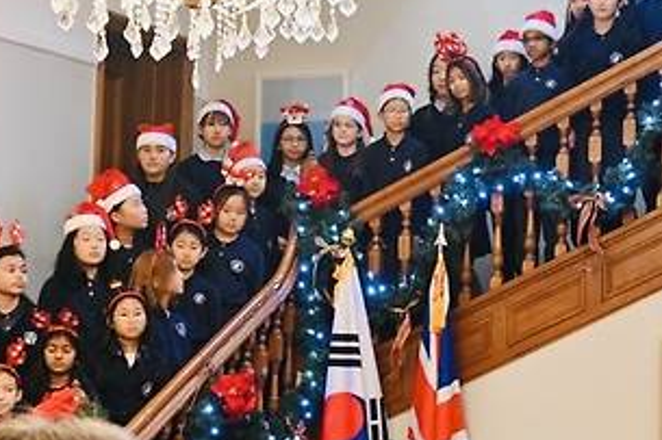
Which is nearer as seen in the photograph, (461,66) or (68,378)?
(68,378)

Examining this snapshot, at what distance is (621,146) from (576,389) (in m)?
1.15

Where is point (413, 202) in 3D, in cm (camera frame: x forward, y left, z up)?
(726, -40, 8)

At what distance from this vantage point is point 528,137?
23.0ft

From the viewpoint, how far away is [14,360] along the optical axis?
6.50 m

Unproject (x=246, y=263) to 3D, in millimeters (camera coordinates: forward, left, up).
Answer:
(7210, 406, -208)

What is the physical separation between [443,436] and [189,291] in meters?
1.37

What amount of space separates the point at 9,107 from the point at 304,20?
10.3ft

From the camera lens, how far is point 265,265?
742cm

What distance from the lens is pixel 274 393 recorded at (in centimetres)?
704

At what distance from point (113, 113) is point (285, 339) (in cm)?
245

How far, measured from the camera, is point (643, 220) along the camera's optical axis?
6834mm

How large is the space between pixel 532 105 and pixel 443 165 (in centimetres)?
63

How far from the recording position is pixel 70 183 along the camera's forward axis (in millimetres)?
8492

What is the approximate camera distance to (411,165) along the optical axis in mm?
7657

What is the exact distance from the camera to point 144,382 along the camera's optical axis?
663cm

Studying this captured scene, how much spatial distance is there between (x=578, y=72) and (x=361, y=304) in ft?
5.40

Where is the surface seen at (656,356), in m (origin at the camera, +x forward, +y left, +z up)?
(6.82, -1.48, -0.62)

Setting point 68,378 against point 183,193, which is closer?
point 68,378

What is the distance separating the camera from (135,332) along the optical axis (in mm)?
6612
